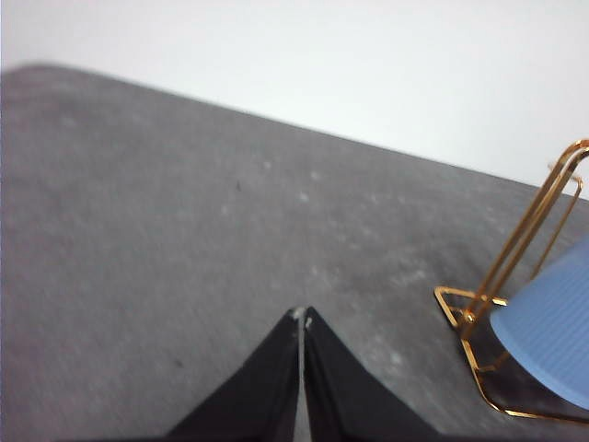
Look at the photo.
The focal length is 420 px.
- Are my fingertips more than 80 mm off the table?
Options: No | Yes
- Yes
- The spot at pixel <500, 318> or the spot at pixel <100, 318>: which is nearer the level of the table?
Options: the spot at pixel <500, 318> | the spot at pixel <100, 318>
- the spot at pixel <100, 318>
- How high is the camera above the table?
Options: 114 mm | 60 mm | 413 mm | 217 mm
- 217 mm
